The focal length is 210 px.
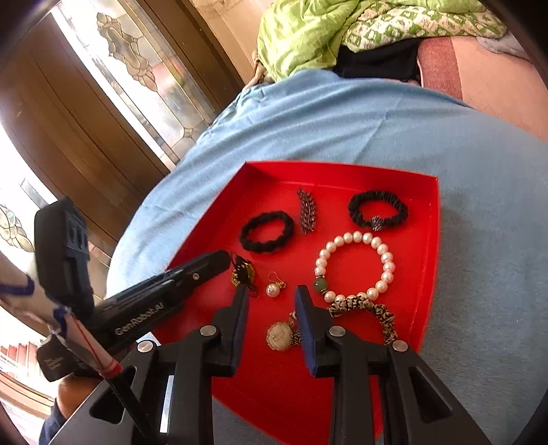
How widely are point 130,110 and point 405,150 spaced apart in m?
0.923

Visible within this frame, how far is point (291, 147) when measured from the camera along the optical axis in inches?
12.01

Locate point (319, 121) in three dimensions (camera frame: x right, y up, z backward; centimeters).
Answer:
(8.7, 20.2, -32.3)

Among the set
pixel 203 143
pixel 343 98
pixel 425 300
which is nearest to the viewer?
pixel 425 300

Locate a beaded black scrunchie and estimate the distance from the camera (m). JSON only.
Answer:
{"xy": [377, 209], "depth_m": 0.189}

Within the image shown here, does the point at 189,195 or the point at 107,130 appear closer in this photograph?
the point at 189,195

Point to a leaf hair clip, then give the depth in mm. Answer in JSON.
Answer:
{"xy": [307, 216], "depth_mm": 211}

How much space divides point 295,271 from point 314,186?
0.358 ft

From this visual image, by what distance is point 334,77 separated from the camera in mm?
401

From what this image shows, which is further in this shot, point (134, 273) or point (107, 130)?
point (107, 130)

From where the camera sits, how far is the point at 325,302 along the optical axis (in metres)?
0.157

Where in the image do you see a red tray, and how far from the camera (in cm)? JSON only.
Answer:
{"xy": [425, 260], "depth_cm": 14.1}

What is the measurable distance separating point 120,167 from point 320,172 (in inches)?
31.76

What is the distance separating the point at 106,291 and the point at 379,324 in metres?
1.055

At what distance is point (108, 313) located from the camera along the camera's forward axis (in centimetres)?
8.3

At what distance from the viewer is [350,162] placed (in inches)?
9.63

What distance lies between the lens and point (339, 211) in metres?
0.205

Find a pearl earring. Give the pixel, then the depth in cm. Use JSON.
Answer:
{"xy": [274, 289], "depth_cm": 17.6}

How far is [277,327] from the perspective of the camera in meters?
0.158

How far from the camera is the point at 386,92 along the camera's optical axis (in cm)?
31.1

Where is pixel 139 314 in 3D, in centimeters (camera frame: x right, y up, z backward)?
(-7.2, -4.3, -9.3)

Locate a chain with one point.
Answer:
[281,337]

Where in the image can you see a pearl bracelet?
(355, 265)
